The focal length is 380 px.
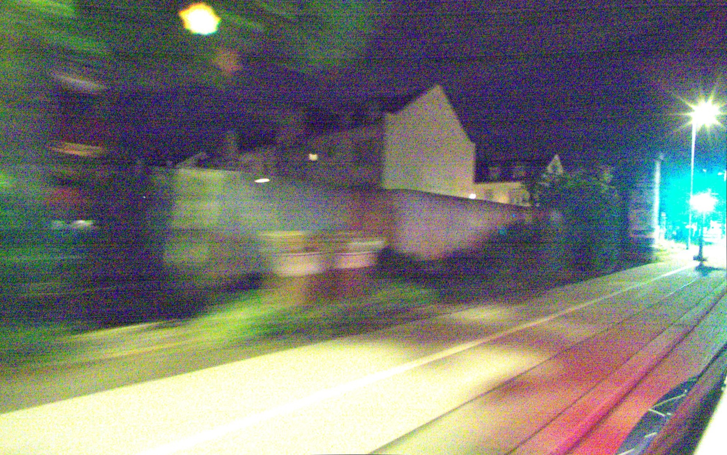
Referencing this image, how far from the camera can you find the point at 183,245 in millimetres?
5883

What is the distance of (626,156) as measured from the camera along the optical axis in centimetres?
1491

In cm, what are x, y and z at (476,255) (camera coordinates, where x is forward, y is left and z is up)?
(842, -265, -70)

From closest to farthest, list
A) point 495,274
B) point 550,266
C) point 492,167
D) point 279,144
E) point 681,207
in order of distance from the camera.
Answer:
point 495,274 < point 550,266 < point 279,144 < point 681,207 < point 492,167

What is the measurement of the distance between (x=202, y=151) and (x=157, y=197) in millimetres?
53098

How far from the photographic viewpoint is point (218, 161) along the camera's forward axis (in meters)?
38.9

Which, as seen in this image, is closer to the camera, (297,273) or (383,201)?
(297,273)

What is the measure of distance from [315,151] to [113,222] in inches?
821

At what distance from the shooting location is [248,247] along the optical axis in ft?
18.4

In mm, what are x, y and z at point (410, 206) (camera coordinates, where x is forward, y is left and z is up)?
(7172, -994, 302)

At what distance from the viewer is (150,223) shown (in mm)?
6887

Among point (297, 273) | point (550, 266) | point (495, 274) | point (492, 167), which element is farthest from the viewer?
point (492, 167)

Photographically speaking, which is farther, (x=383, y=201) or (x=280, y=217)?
(x=383, y=201)

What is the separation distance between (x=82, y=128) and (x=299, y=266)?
1362cm

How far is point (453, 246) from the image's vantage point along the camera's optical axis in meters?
8.24

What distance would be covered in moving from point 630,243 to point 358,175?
14387 mm

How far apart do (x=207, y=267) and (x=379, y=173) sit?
58.0 ft

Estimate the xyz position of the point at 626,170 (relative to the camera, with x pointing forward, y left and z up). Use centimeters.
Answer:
(1507, -1075, 204)

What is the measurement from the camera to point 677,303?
22.3ft

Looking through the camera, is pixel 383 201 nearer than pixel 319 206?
No

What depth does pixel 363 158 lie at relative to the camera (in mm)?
23477

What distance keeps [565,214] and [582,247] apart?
1.68 m

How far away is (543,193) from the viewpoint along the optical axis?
20360 millimetres
